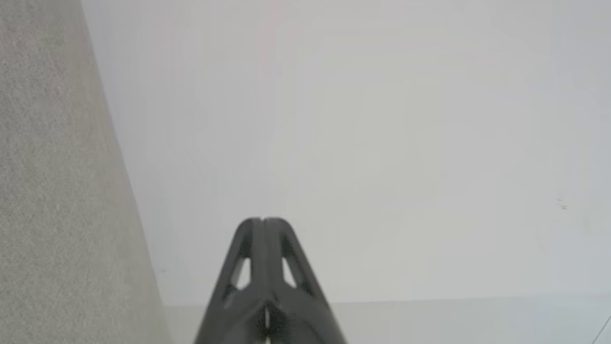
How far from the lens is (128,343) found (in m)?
0.41

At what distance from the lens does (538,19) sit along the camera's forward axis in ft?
1.64

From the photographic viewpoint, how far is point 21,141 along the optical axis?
23.3cm

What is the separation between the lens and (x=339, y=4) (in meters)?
0.49

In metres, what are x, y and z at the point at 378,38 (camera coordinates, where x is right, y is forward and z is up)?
(0.085, 0.516, 0.155)

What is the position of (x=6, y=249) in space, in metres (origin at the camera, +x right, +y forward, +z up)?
(-0.156, 0.215, -0.041)

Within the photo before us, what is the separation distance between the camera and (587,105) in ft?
1.86

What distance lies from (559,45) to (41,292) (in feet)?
1.85

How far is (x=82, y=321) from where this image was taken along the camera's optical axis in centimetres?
30.3

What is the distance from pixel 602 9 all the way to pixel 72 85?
538 mm

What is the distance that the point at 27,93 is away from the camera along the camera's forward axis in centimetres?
24.3

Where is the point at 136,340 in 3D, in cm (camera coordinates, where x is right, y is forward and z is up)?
(-17.1, 43.2, -17.2)

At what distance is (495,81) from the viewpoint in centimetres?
54.8

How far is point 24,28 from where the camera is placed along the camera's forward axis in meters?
0.24
